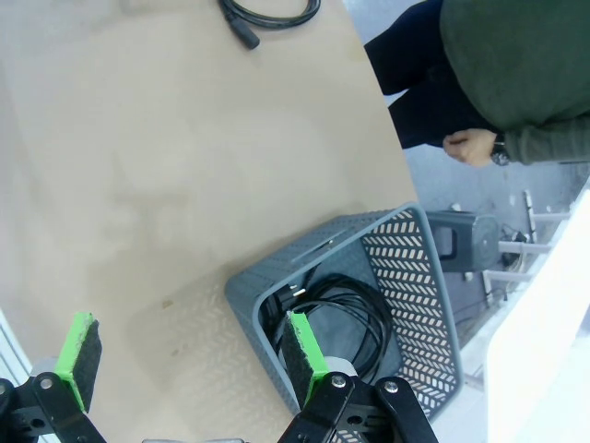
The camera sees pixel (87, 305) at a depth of 37.1 cm.
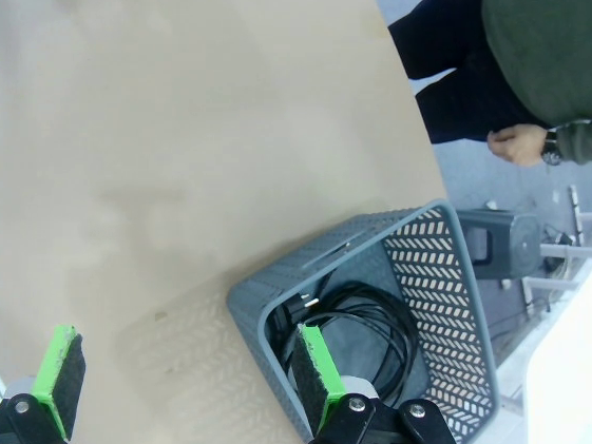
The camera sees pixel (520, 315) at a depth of 160.4 cm.
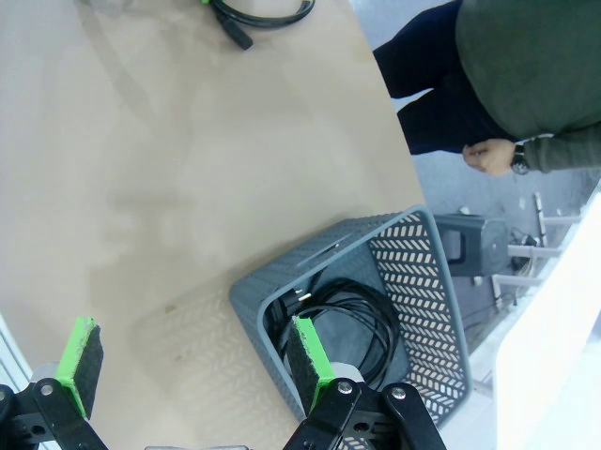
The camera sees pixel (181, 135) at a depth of 38.4 cm.
